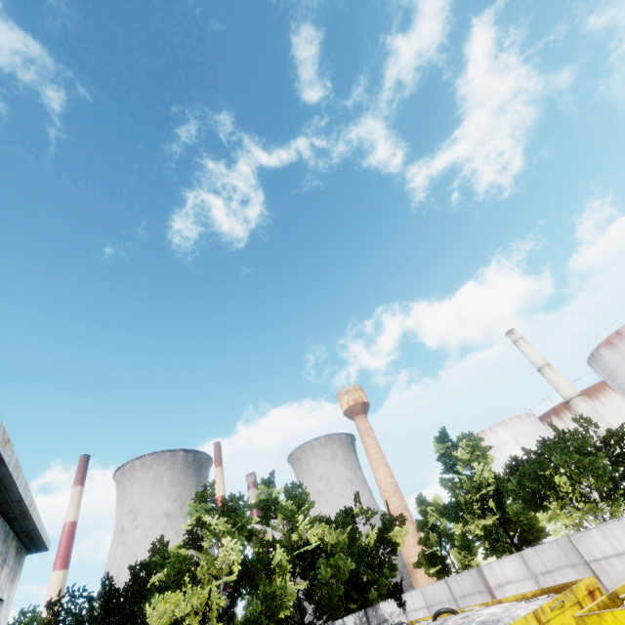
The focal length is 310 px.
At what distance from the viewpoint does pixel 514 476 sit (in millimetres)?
17531

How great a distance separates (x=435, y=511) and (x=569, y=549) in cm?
1291

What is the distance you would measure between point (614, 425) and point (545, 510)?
71861 mm

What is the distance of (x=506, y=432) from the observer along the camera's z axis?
154 feet

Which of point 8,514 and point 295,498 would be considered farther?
point 295,498

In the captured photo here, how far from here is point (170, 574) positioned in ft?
69.5

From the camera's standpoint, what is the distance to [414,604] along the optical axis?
68.1ft

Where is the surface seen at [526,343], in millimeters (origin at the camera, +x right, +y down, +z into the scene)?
(30074, 4316, 43844)

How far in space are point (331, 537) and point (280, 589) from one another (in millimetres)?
10375

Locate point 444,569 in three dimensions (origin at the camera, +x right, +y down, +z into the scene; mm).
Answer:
(9739, 18939, 23000)

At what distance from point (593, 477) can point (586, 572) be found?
4.65 metres

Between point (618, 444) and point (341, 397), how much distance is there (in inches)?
2626

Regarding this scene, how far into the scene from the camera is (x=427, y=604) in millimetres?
19703

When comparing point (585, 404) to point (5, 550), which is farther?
point (585, 404)

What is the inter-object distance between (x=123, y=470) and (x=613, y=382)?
97.9 metres

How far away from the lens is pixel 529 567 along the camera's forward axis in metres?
14.8

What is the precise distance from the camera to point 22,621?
56.0ft

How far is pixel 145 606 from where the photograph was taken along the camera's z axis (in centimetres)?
1277

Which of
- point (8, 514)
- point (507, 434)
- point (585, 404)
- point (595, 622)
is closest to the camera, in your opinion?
point (595, 622)

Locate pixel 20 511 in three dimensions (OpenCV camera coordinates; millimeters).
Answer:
(-10939, 7433, 11688)

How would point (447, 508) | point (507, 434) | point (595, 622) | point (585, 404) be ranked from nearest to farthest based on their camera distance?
point (595, 622) → point (447, 508) → point (585, 404) → point (507, 434)

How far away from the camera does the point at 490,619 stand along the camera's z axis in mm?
10625

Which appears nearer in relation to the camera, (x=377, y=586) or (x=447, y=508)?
(x=447, y=508)
